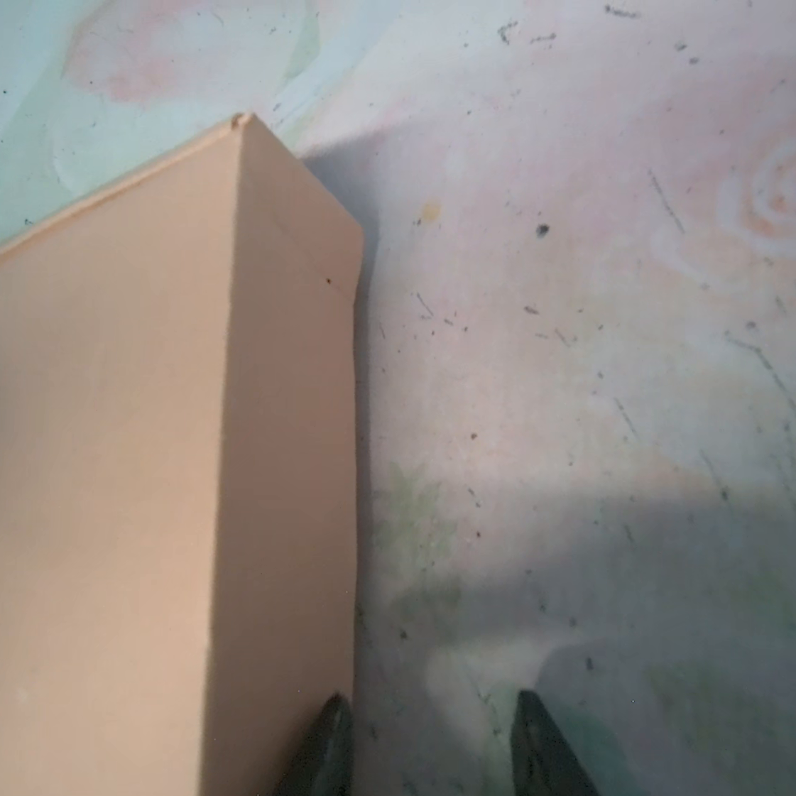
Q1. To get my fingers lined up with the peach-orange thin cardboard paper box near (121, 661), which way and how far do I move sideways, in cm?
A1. 5.3 cm to the left.

